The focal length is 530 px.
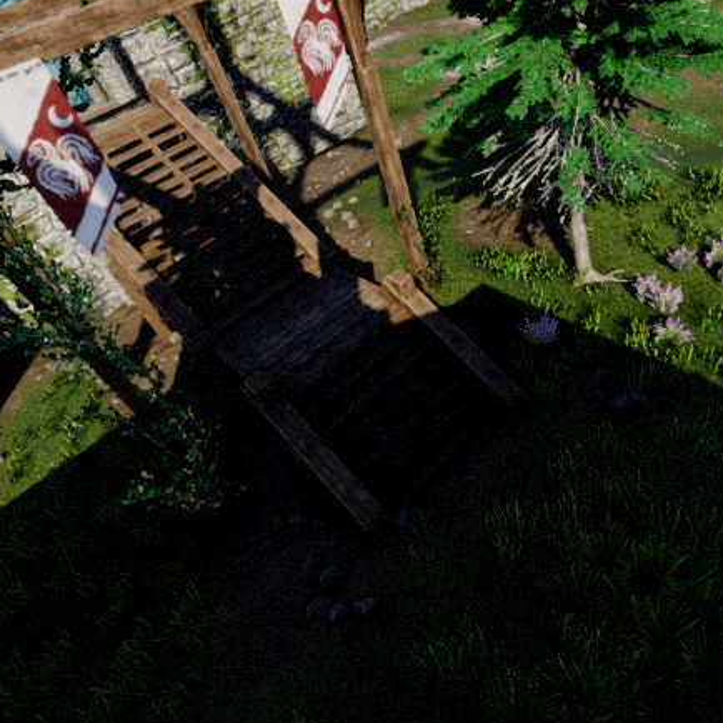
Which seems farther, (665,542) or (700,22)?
(700,22)

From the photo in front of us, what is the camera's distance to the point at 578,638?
4.89m

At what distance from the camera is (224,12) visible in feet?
60.3

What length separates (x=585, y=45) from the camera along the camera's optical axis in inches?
313

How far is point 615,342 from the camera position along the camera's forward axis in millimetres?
9206

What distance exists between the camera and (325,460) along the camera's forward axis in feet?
26.8

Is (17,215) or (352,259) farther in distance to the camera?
(17,215)

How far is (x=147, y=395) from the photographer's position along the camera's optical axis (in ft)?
28.4

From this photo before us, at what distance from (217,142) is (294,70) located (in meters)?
9.70

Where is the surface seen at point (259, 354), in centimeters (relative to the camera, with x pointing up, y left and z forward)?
(16, 179, 995)

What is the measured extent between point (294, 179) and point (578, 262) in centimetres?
1165

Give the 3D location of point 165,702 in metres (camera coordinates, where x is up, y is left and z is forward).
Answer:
(-4.55, 2.56, 7.69)

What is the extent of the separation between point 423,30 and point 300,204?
16532 mm

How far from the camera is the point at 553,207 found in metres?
13.3

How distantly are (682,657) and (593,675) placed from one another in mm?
936

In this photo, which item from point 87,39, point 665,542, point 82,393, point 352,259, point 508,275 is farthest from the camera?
point 82,393

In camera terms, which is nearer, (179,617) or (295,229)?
(179,617)

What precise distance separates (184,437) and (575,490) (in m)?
6.29

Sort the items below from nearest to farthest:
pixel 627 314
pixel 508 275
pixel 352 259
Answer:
pixel 627 314, pixel 508 275, pixel 352 259

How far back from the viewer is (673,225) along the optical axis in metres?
11.3

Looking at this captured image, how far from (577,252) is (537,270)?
1036 mm

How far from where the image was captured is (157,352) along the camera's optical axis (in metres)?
15.4

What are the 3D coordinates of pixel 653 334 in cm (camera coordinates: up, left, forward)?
(52, -539, 920)
